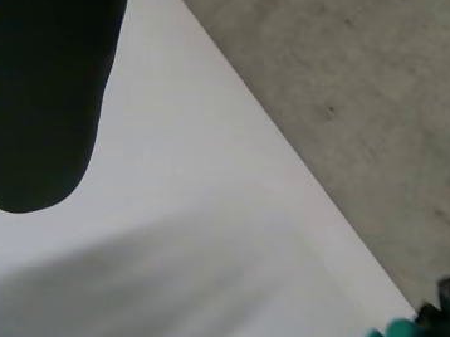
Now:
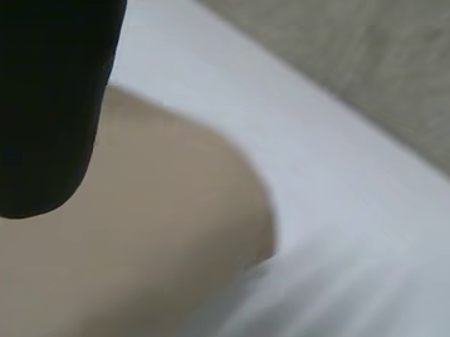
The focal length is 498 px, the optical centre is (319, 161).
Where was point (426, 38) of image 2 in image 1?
[313, 10]
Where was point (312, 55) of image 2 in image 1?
out of view
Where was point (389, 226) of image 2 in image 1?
[213, 154]
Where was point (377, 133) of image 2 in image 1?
[240, 84]
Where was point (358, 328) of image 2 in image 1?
[141, 214]
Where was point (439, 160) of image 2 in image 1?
[289, 127]
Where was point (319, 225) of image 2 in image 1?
[142, 122]
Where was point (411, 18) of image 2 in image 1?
out of view
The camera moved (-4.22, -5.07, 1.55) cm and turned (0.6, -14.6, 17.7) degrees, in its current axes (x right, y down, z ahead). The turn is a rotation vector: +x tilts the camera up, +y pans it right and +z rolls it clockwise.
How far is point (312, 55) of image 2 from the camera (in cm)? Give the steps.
Match in image 1: out of view, so can't triangulate
Depth by eye ≈ 73.7 cm
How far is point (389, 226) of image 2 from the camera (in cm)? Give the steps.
Match in image 1: (213, 154)
Lens distortion: small
Without the rotation = (213, 154) rotated by (-0.6, 14.6, -17.7) degrees = (343, 172)
Shift in y = 172 − 226 = -54 px
Pixels from centre = 172 − 161 = 11 px
Depth = (focal length × move down − pixels from centre × move ahead) ÷ shift = (498 × (-5.07) − 11 × 1.55) ÷ (-54) = (-2524.86 − 17.05) ÷ (-54) = -2541.91 ÷ (-54) = 47.1 cm
